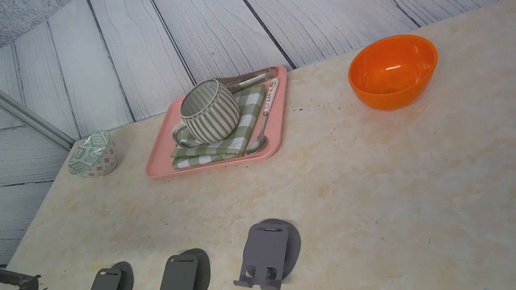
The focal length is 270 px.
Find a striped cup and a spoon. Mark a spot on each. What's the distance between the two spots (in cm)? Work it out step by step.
Striped cup: pixel (210, 114), depth ≈ 44.5 cm
Spoon: pixel (258, 143), depth ≈ 45.9 cm
Gap across the image ≈ 8.9 cm
Depth gap = 45.9 - 44.5 = 1.4 cm
Total distance = sqrt(gap across the image^2 + depth gap^2) = sqrt(8.9^2 + 1.4^2) = 9.0 cm
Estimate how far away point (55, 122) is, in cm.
75.9
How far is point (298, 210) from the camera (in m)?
0.379
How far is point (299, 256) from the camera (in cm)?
34.7
